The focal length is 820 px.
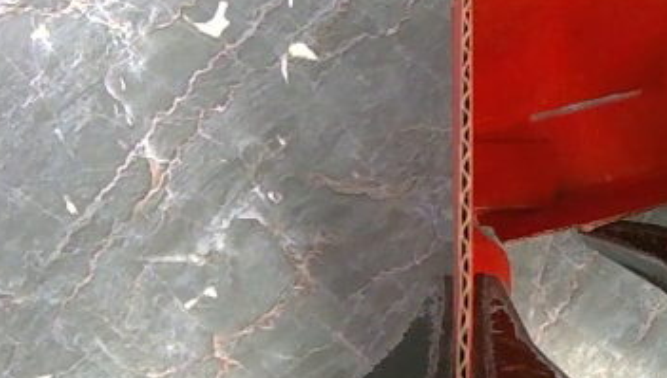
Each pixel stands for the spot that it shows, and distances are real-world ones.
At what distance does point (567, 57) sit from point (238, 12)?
94mm

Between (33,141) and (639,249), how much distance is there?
0.533 feet

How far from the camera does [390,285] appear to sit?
0.773 ft

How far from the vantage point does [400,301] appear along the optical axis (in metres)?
0.23

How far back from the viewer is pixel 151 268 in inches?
9.23

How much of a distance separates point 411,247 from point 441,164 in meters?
0.03

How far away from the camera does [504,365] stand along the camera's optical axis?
0.325 feet

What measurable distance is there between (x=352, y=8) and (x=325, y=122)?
35mm

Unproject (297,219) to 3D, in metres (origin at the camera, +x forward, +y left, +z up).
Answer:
(0.237, 0.009, -0.009)

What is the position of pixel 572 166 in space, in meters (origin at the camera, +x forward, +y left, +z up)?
(0.236, -0.071, 0.007)

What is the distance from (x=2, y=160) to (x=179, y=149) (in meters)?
0.04

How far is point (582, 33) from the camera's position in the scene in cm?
20.0

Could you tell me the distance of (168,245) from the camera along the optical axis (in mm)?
235

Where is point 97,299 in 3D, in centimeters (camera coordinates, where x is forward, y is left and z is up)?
(23.3, 6.1, -3.0)

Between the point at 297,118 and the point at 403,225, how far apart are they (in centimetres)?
4.3

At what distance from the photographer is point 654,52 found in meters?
0.22

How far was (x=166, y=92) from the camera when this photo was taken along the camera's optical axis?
239 mm

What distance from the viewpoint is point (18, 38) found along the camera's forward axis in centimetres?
23.9
